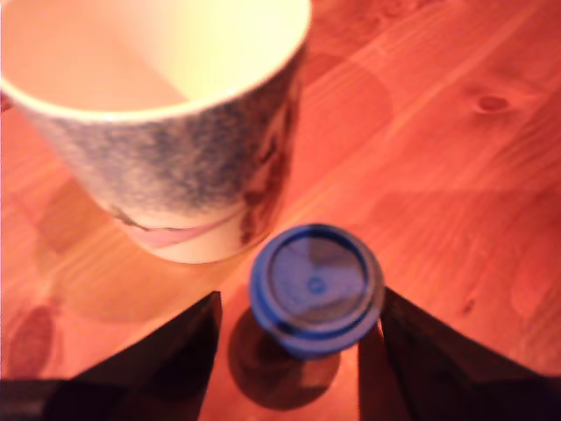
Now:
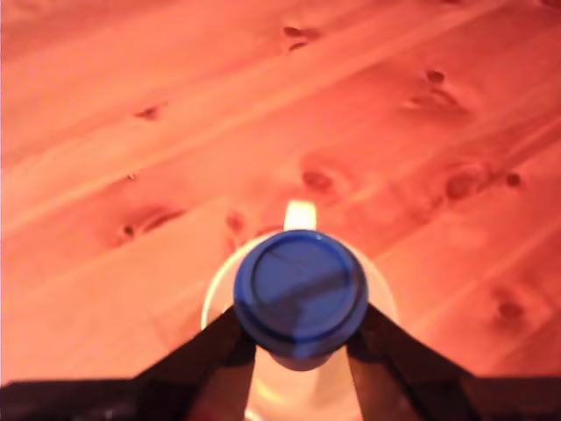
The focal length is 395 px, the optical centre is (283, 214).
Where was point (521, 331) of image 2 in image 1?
[512, 120]
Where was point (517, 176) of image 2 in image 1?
out of view
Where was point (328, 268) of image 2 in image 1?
moved
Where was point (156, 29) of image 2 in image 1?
out of view
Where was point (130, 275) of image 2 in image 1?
out of view
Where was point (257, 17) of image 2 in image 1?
out of view
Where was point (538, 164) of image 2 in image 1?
out of view
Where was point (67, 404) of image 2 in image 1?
on the gripper
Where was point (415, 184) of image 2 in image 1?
[344, 13]
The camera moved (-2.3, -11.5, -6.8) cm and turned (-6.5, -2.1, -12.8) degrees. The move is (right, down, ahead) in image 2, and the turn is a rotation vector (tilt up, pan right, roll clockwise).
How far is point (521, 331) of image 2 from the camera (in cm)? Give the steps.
Match in image 1: (512, 120)
Lens distortion: small
With the camera's turn undone = (512, 120) rotated by (6.5, 2.1, 12.8) degrees = (559, 127)
Shift in y = 127 - 331 = -204 px
Pixels from centre = 127 - 214 = -87 px
Depth = (focal length * move down - pixels from centre * move ahead) / shift = (395 * (-11.5) - (-87) * (-6.8)) / (-204) = (-4542.5 - 591.6) / (-204) = -5134.1 / (-204) = 25.2 cm
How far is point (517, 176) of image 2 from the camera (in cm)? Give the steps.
Match in image 1: out of view, so can't triangulate
Estimated depth ~ 30.6 cm
